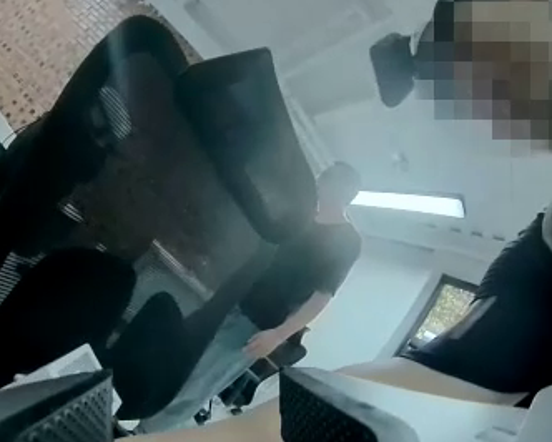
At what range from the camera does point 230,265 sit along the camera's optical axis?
46.9 cm

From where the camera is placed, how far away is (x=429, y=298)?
258.0 cm

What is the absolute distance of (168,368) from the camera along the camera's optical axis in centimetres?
38.3

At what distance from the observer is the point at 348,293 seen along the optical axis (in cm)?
291.0

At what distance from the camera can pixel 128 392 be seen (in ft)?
1.08

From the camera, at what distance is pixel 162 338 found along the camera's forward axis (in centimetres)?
36.3

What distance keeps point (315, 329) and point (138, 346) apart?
2702 millimetres

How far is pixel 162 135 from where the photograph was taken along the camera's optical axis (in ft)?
0.97

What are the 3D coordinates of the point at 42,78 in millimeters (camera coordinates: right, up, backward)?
(-1935, 1380, -1482)

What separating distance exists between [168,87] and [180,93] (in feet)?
0.06

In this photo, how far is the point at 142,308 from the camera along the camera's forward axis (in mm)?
320

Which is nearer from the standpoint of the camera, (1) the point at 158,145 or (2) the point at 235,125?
(1) the point at 158,145

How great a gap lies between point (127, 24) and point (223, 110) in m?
0.17

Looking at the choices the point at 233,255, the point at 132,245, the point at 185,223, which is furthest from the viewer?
the point at 233,255

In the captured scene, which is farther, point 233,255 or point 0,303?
point 233,255

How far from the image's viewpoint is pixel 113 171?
0.25 m

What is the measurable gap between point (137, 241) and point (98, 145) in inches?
5.24

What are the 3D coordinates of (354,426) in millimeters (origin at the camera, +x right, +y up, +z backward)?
(30, -64, -68)

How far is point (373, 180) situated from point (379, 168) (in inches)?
7.74

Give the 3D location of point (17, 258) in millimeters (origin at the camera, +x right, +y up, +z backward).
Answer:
(-262, -33, -170)

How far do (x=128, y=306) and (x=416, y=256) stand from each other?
3.09 metres

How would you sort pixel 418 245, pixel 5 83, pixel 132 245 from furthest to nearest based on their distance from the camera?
pixel 418 245, pixel 5 83, pixel 132 245
